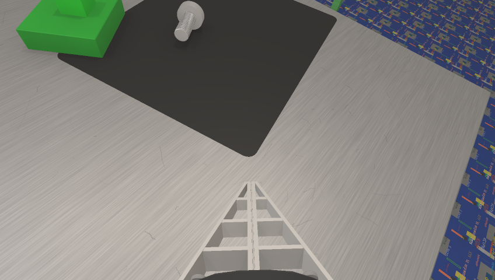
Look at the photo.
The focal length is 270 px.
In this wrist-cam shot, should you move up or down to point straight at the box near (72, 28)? Up, in the camera frame.
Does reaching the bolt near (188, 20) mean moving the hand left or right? The answer is left.
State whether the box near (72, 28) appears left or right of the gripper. Left!
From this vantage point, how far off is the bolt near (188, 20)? The bolt near (188, 20) sits about 374 millimetres away.
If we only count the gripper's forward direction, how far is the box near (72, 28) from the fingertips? 234 millimetres forward.
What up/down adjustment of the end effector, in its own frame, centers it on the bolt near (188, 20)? About 63 millimetres up.
